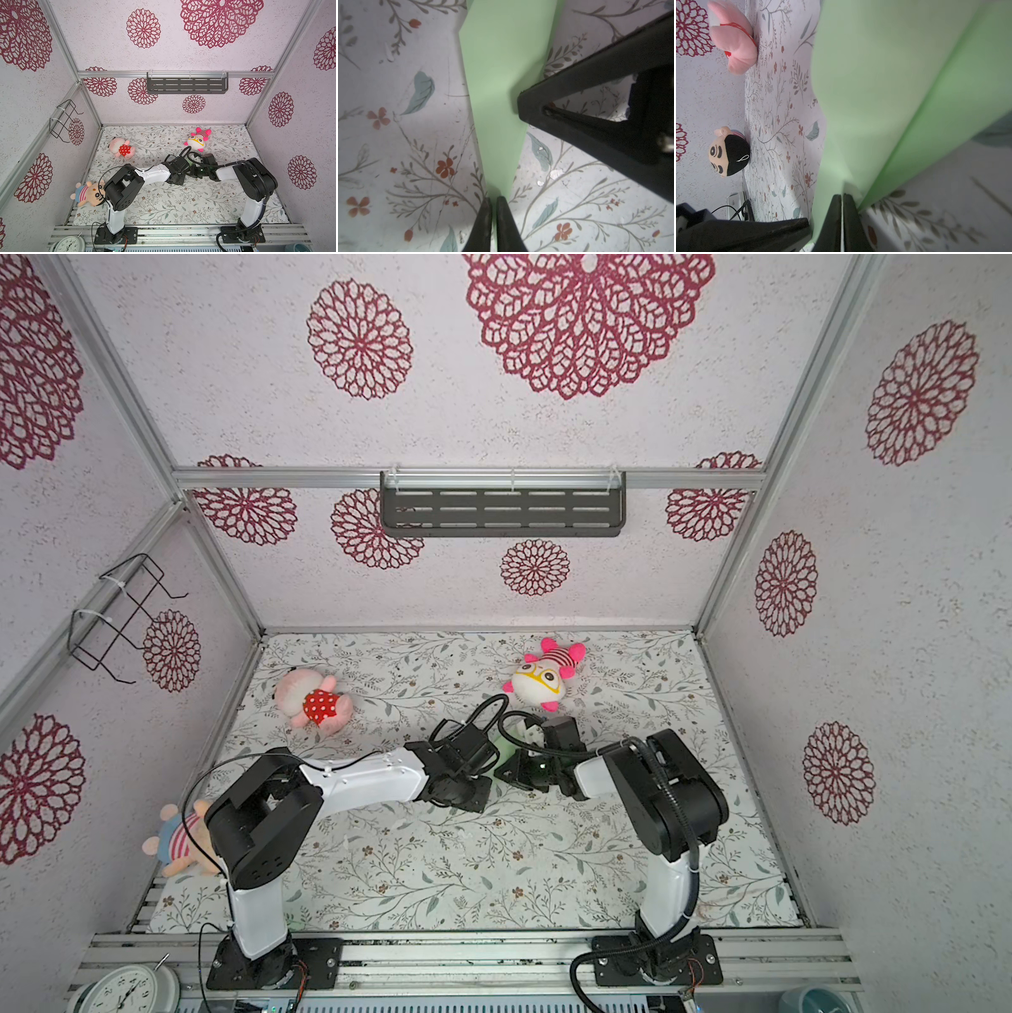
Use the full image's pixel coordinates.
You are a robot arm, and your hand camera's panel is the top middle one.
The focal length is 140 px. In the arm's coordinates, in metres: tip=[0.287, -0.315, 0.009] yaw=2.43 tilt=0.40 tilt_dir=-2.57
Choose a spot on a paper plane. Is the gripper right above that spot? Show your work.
Paper plane: at (497, 87)
Going straight down, the gripper lands at: (493, 199)
Offset right in the picture ≈ 0.003 m
Offset up in the picture ≈ 0.074 m
Picture right, in the arm's axes = (cos(yaw), sin(yaw)) = (cos(2.43), sin(2.43)) = (-0.757, 0.653)
Picture up, in the arm's axes = (-sin(yaw), cos(yaw)) = (-0.653, -0.757)
Move = offset right · picture right + offset up · picture up = 0.003 · (-0.757, 0.653) + 0.074 · (-0.653, -0.757) = (-0.051, -0.054) m
New position = tip + move = (0.287, -0.315) + (-0.051, -0.054) = (0.236, -0.369) m
Length of the move = √((-0.051)² + (-0.054)²) = 0.074 m
Lined up (within 0.02 m)? 0.074 ≥ 0.02, so no
